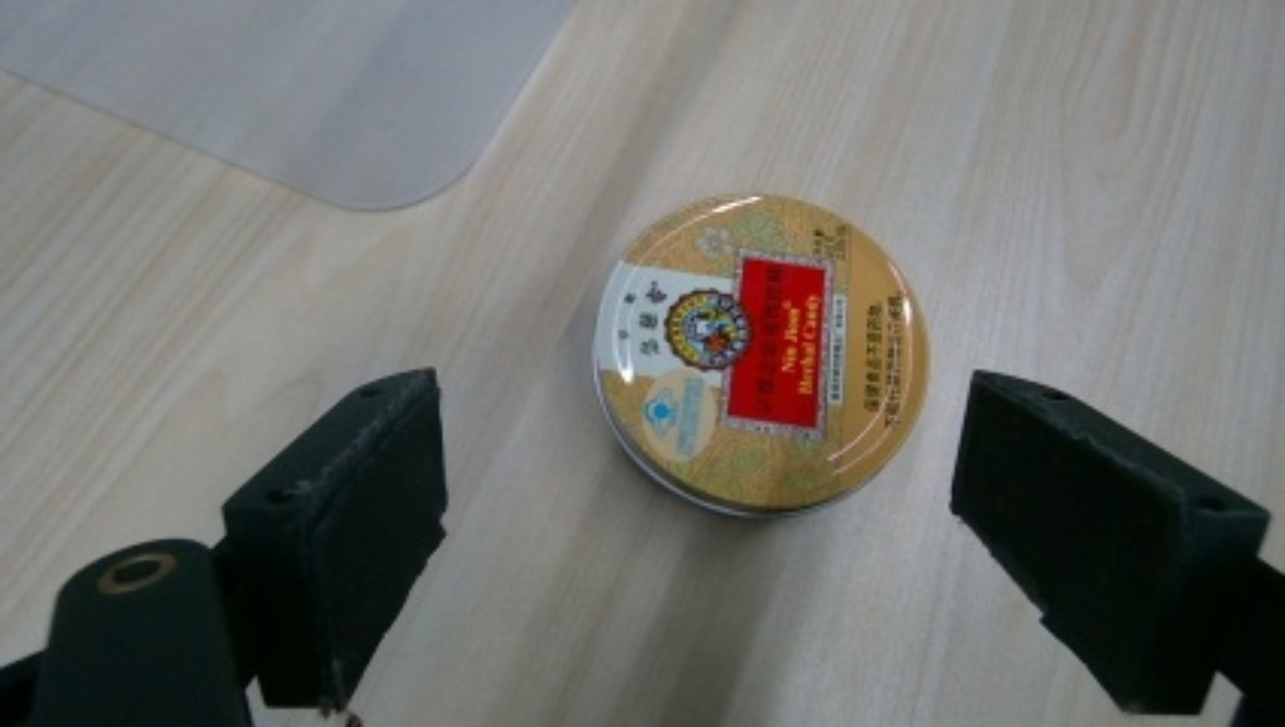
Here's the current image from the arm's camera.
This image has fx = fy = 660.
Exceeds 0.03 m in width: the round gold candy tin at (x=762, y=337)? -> Yes
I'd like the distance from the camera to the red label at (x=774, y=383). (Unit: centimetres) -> Roughly 13.4 cm from the viewpoint.
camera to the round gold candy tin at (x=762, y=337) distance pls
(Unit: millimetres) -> Close to 137 mm.
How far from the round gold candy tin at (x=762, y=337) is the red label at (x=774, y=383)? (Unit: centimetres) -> approx 1.0 cm
